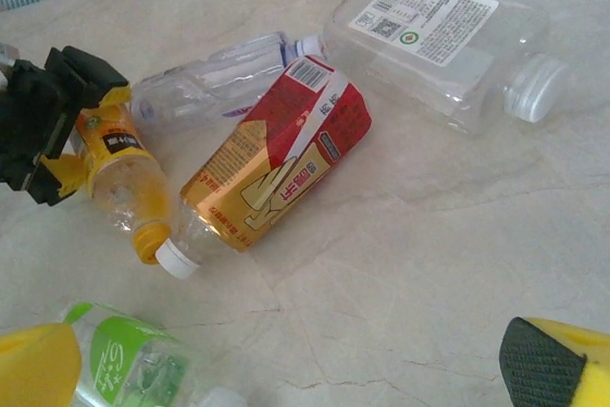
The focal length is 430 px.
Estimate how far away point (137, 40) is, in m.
0.52
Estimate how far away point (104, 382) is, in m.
0.26
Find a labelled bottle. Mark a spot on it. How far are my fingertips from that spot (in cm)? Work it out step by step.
Where the fingertips would meet: at (289, 343), depth ≈ 9.3 cm
Labelled bottle: at (456, 47), depth ≈ 27.6 cm
Forward = object depth - fingertip depth = 27.6 - 9.3 = 18.3 cm
Right of the fingertips ≈ 11.1 cm
Down from the fingertips ≈ -12.3 cm
Distance = sqrt(forward^2 + right^2 + down^2) = sqrt(18.3^2 + 11.1^2 + (-12.3)^2) = 24.7 cm
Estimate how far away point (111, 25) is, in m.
0.56
